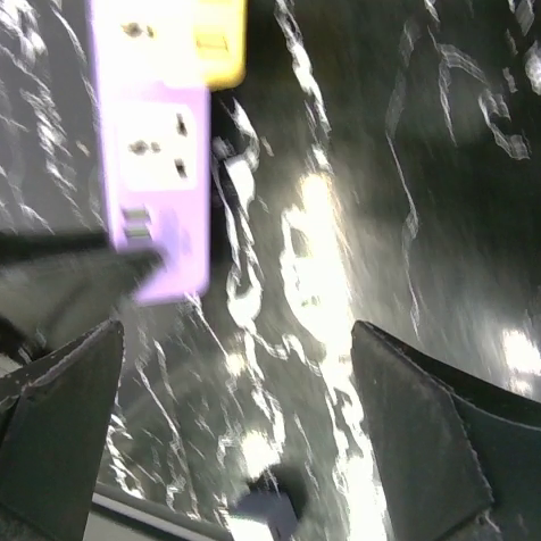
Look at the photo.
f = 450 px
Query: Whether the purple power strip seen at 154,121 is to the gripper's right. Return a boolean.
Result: false
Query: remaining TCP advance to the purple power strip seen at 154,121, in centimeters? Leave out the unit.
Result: 10
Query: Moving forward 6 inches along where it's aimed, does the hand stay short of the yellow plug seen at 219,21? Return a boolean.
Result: false
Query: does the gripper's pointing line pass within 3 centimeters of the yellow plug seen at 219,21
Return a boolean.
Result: false
